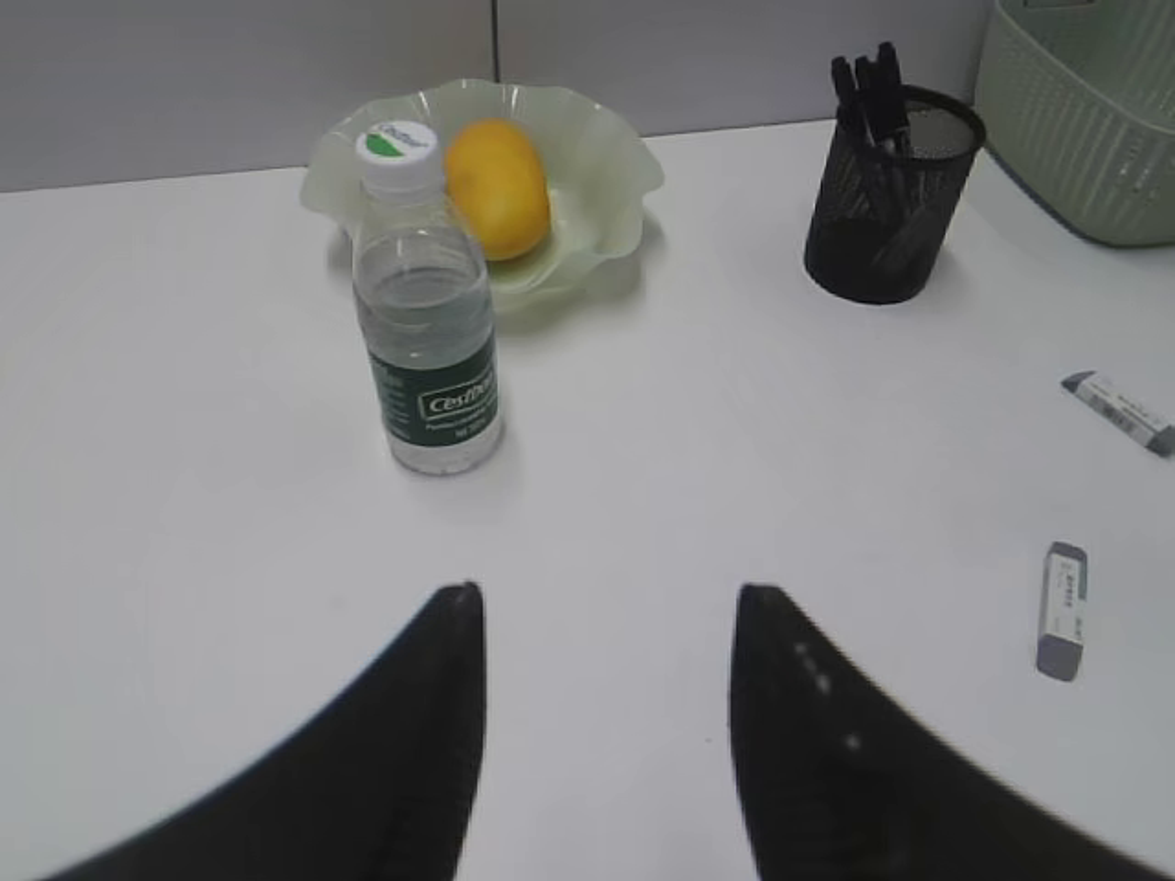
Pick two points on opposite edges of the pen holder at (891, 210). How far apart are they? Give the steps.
Physical size ≈ 12.0 cm
Edges: (841, 297), (927, 90)
Size in the image = √((927 - 841)² + (297 - 90)²) = 224 px
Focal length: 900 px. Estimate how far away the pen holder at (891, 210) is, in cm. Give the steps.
Depth = focal length · physical size / size in the image = 900 · 12.0 / 224 = 48.2 cm
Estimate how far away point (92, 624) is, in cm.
35.9
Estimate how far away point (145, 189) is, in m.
0.59
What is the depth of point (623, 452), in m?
0.43
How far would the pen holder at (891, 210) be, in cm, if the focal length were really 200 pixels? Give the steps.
Depth = focal length · physical size / size in the image = 200 · 12.0 / 224 = 10.7 cm
